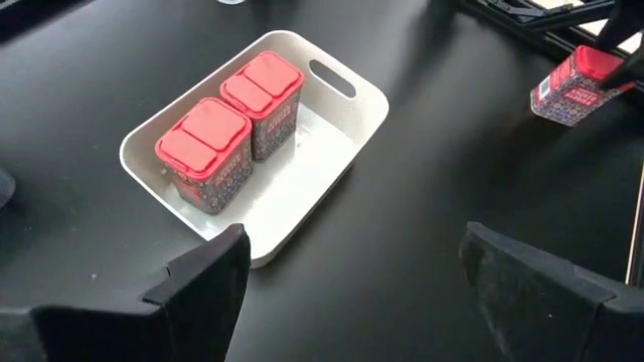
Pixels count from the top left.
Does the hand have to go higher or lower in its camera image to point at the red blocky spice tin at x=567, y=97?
Pointing the TCP at the red blocky spice tin at x=567, y=97 means moving it in the image up.
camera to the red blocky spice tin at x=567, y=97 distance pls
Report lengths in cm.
From the viewpoint of this photo, the red blocky spice tin at x=567, y=97 is 40.5cm away.
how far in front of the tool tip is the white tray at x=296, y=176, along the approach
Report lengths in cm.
To be level with the white tray, the gripper must still advance 21.9cm.
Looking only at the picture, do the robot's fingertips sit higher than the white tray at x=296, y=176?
No.
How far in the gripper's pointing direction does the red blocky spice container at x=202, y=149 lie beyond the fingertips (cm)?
Measured along the approach axis, the fingertips are short of the red blocky spice container at x=202, y=149 by 13.5cm.
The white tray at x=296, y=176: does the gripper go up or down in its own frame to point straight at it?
For pointing at the white tray at x=296, y=176, the required vertical shift in the end effector's frame is down.
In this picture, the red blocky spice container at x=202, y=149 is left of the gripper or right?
The side of the gripper that the red blocky spice container at x=202, y=149 is on is the left.
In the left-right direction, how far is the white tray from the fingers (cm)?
Taken left-right from the claw, the white tray is located 4.0cm left.
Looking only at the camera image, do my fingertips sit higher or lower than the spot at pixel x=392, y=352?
The fingertips are higher in the camera image.
